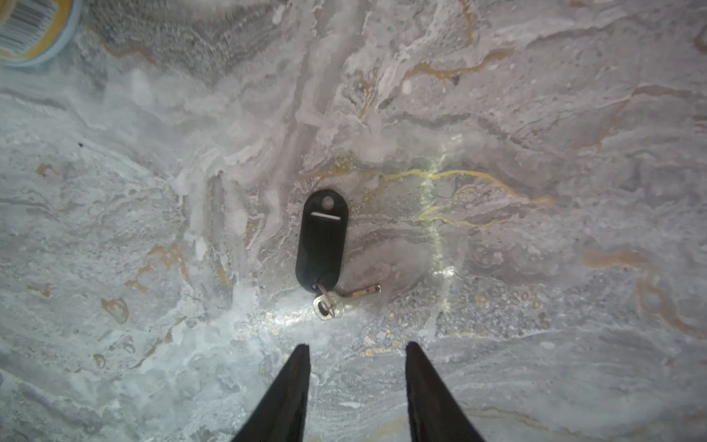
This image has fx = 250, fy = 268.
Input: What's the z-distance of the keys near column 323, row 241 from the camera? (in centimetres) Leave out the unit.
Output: 12.2
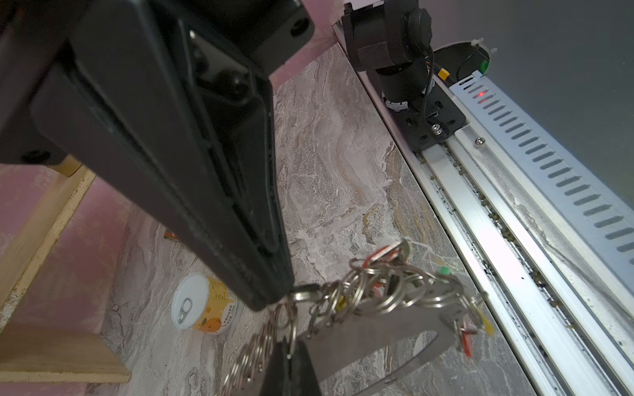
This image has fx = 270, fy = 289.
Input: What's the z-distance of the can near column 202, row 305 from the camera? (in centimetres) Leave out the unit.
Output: 35.1
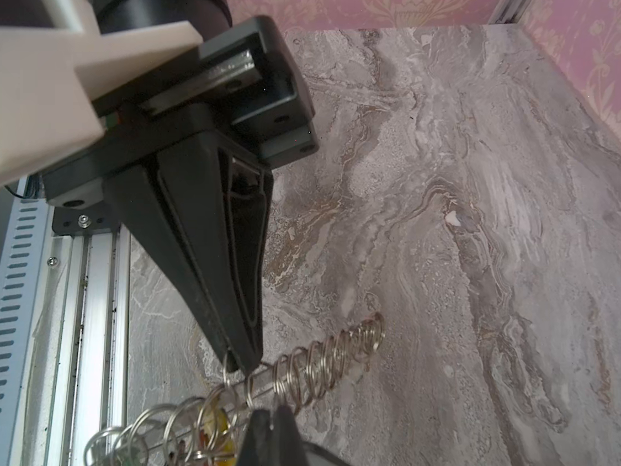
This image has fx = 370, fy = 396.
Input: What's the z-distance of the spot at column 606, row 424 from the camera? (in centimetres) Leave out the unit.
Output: 39.9
